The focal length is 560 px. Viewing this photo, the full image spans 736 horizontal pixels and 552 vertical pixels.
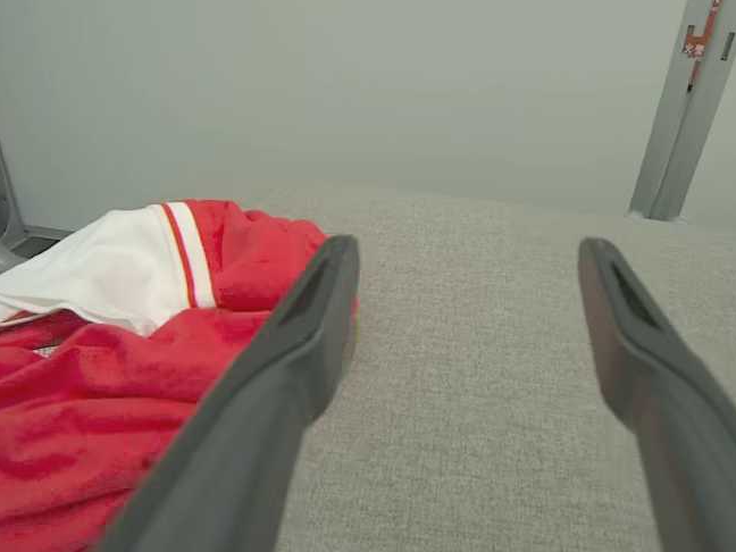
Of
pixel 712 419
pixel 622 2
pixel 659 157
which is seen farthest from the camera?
pixel 659 157

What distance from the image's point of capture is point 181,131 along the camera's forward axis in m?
0.824

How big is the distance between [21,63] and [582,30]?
0.773m

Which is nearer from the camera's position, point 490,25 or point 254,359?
point 254,359

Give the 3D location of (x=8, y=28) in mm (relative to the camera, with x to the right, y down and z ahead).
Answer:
(-493, -341, 796)

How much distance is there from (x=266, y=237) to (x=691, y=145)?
647mm

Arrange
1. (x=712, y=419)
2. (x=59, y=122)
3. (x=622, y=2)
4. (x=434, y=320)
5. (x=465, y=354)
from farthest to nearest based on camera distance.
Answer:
1. (x=59, y=122)
2. (x=622, y=2)
3. (x=434, y=320)
4. (x=465, y=354)
5. (x=712, y=419)

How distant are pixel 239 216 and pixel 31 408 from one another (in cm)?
12.2

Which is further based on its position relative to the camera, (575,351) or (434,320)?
(434,320)

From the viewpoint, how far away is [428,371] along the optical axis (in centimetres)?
28.5

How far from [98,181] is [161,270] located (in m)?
0.680

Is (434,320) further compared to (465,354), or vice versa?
(434,320)

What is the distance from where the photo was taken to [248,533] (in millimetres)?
67

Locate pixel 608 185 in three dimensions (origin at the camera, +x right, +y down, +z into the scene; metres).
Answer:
(0.336, -0.126, 0.733)

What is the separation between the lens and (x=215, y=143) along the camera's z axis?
0.825m

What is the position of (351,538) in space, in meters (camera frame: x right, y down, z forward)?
(-0.005, 0.099, 0.219)

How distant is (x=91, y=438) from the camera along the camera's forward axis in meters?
0.226

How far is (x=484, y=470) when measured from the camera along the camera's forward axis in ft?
0.785

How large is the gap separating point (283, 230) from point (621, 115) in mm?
573

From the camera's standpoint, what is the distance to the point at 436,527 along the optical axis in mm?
221

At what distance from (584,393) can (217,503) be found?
0.242m

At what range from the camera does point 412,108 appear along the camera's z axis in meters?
0.734

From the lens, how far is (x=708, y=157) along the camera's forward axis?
683 mm
